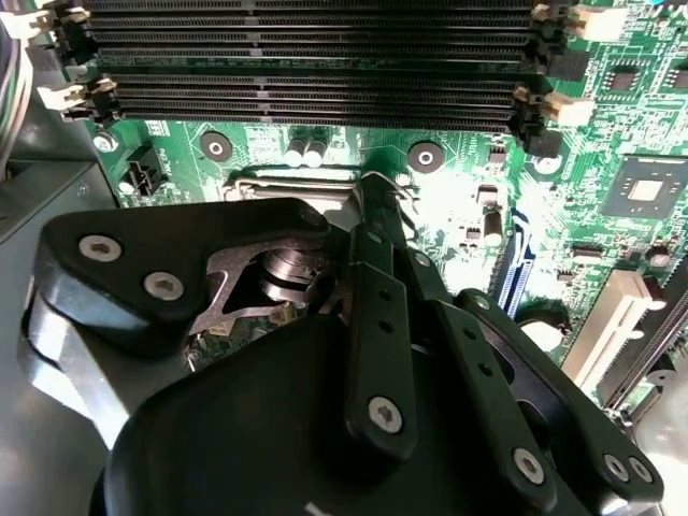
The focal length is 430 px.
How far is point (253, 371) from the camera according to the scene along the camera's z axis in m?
0.07

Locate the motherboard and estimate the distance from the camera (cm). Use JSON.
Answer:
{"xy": [602, 140], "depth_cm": 13.1}

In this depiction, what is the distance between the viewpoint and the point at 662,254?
150mm

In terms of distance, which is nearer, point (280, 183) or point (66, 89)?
point (66, 89)

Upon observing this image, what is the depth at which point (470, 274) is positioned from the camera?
17.5 cm

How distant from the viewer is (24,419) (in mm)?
151

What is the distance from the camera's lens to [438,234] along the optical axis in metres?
0.16

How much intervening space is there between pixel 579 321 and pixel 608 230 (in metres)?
0.05

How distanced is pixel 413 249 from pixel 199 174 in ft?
0.29

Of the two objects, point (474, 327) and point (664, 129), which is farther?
point (664, 129)

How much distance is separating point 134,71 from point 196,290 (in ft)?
0.31

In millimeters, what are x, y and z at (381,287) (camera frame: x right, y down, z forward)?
(9, 7, 97)

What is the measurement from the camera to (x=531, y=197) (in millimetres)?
147

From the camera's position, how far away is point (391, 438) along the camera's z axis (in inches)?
2.46

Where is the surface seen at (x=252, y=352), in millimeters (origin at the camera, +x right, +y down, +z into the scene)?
(-16, 17, 75)

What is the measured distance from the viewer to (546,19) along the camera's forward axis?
10.4 cm

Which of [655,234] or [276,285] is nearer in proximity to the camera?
[276,285]
